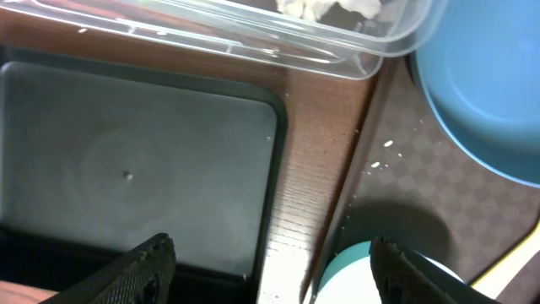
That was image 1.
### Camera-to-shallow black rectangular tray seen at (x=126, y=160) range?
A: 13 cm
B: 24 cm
B

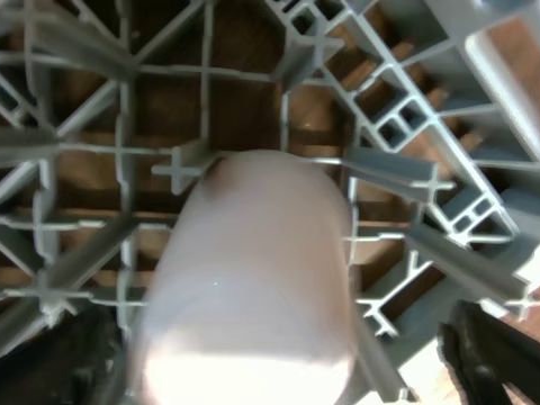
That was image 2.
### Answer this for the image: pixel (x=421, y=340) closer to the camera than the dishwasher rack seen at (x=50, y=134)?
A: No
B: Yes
A

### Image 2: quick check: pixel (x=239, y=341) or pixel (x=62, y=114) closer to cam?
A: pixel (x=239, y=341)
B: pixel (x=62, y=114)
A

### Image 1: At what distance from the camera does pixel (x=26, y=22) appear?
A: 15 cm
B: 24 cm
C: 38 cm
B

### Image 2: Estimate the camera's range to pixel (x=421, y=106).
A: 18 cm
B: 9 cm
A

